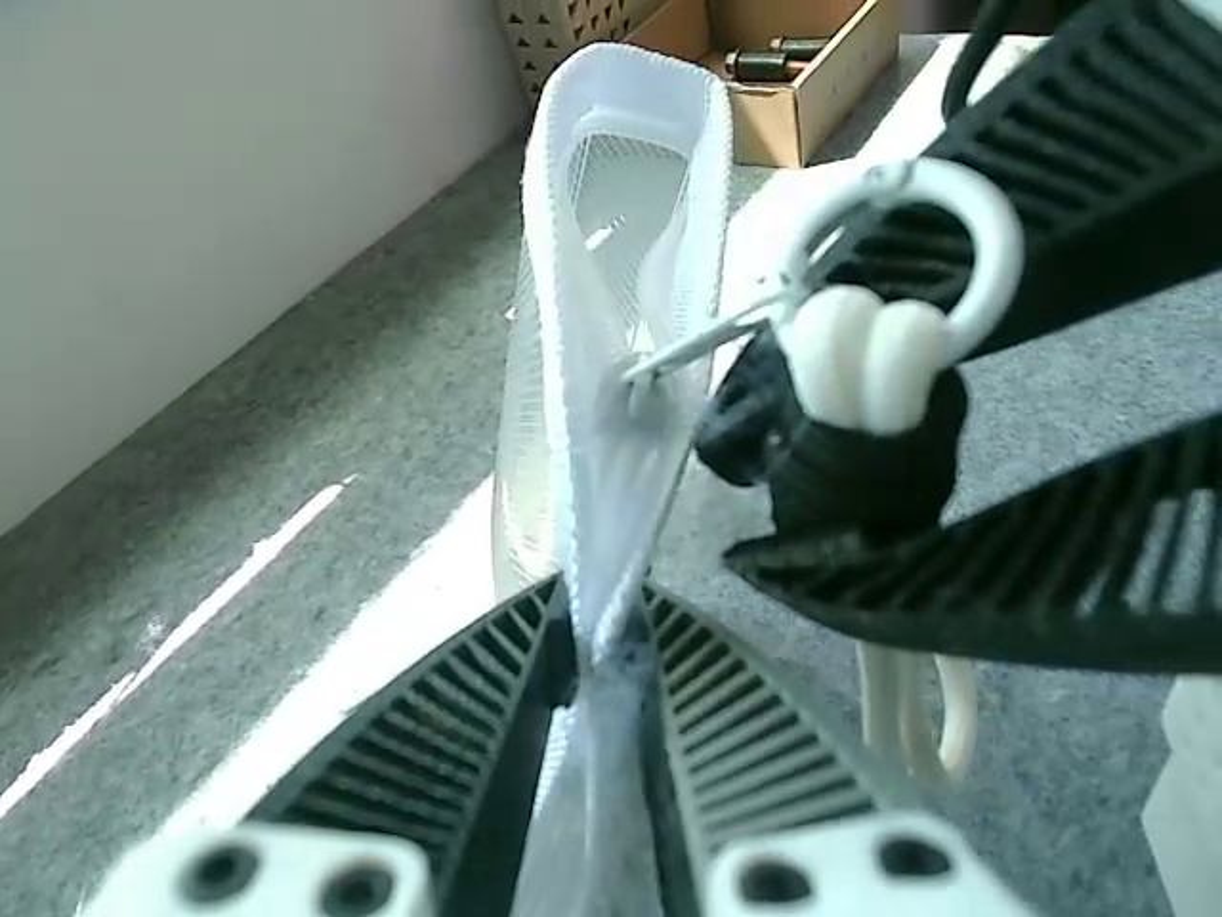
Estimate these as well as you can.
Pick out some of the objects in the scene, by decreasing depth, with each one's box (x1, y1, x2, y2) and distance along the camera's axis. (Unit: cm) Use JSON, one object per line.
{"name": "dark battery", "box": [726, 50, 806, 82], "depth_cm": 59.9}
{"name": "dark battery", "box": [769, 36, 831, 61], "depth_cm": 58.9}

